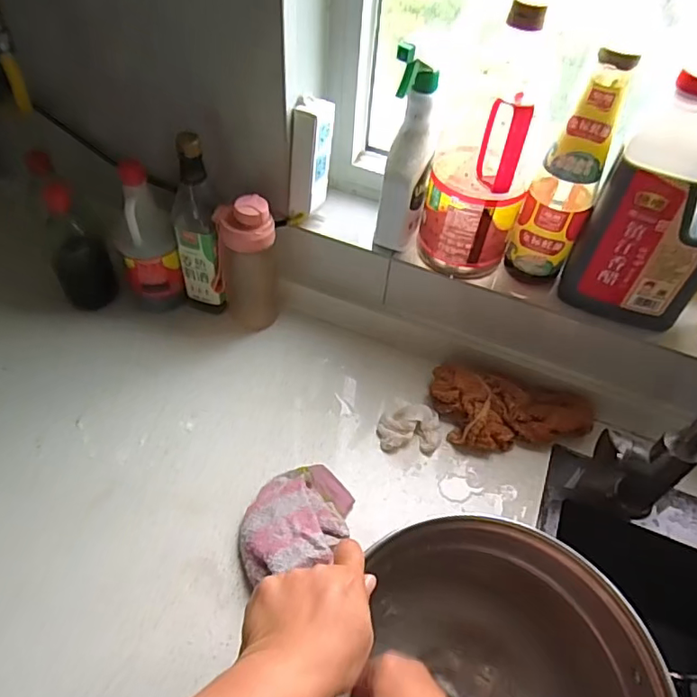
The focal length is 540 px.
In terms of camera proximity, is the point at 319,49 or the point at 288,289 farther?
the point at 288,289

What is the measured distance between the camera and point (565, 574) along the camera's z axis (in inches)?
17.68

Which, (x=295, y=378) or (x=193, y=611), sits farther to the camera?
(x=295, y=378)

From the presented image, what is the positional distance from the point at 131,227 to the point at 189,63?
24.2 cm

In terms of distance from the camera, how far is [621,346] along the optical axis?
684mm

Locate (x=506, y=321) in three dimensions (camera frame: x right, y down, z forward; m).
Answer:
(0.218, -0.037, 0.745)

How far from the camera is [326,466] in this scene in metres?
0.65

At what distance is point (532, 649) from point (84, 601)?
1.444ft

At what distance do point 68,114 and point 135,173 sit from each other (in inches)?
5.19

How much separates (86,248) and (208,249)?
0.19 meters

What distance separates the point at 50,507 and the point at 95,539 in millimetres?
71

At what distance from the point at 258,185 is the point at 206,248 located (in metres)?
0.11

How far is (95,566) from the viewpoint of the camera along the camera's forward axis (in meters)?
0.56

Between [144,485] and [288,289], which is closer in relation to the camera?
[144,485]

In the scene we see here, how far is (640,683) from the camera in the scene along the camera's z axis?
16.14 inches

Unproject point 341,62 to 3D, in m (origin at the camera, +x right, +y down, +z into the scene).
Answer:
(-0.008, -0.355, 0.670)

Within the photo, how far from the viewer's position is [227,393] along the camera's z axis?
0.73 m

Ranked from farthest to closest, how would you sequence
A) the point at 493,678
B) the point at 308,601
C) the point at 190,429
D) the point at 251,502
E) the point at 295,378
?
the point at 295,378
the point at 190,429
the point at 251,502
the point at 493,678
the point at 308,601

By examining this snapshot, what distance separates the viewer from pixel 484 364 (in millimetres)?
771

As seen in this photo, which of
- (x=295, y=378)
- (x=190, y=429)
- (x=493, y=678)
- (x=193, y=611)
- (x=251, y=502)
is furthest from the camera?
(x=295, y=378)

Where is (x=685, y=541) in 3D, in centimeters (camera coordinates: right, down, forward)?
(39.9, 22.8, 63.8)

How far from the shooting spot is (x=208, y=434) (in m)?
0.67

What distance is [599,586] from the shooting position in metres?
0.43
